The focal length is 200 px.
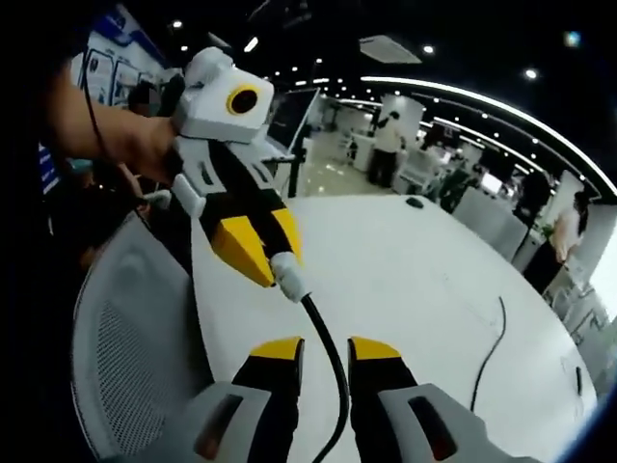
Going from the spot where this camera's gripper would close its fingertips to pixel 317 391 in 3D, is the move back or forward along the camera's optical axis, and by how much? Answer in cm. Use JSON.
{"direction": "forward", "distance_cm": 9.7}

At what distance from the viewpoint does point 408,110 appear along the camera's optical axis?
4.16 m

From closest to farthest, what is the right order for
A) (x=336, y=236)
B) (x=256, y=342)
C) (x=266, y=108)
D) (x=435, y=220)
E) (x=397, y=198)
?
1. (x=266, y=108)
2. (x=256, y=342)
3. (x=336, y=236)
4. (x=435, y=220)
5. (x=397, y=198)

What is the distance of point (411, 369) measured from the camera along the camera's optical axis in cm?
26.2

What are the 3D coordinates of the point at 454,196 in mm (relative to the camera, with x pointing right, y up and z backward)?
(1706, 542, -2094)

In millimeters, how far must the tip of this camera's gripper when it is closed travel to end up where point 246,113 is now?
178

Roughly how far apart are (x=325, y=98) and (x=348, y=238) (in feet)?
19.31

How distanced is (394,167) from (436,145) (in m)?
0.87

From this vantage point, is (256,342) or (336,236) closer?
(256,342)

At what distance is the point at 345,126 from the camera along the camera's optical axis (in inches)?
198.71

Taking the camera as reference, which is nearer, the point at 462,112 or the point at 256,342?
the point at 256,342

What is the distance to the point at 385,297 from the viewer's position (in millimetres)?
393

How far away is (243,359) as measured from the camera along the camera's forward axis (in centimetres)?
23.9

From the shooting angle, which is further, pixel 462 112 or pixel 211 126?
pixel 462 112

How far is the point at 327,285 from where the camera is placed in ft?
1.30

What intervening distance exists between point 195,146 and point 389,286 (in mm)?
430

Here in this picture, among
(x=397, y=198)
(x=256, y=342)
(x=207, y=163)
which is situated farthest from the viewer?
(x=397, y=198)

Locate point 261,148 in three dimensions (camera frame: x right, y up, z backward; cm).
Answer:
(-19.8, 32.5, -65.4)

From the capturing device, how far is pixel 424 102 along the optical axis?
402.7cm

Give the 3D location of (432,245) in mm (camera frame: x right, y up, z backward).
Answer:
(392, -20, -622)

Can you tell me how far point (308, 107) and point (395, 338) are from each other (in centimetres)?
62.4

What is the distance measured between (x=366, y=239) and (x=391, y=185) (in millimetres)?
3250

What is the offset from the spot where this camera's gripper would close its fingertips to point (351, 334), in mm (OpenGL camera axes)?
(52, -95, -186)

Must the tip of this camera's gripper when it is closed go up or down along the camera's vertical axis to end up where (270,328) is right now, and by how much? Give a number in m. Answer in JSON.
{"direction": "down", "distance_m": 0.077}

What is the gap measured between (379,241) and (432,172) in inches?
107.36

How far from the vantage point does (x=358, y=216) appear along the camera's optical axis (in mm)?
673

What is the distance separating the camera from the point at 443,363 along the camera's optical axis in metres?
0.27
